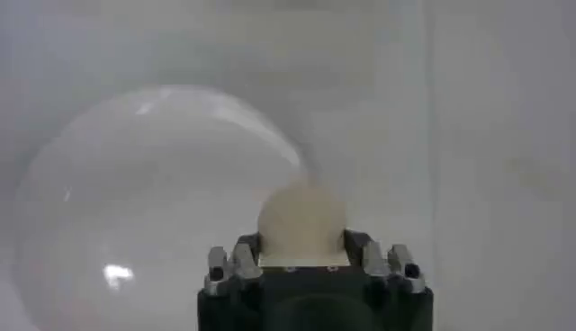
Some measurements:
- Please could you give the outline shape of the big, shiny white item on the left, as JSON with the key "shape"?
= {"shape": "round"}
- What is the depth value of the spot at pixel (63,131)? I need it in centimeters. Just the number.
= 28.4
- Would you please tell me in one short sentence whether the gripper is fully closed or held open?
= The gripper's jaws are held apart, with a pale, rounded object showing between them.
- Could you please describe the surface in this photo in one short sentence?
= It is a plain, pale whitish-grey surface.
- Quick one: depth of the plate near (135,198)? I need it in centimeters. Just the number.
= 31.9
